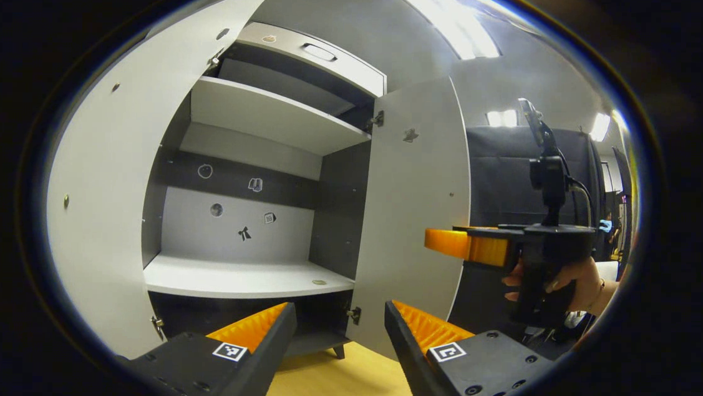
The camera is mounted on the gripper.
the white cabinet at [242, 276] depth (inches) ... 15
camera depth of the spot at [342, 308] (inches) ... 19
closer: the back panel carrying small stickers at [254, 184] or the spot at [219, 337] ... spot at [219, 337]
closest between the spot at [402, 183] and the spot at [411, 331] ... spot at [411, 331]
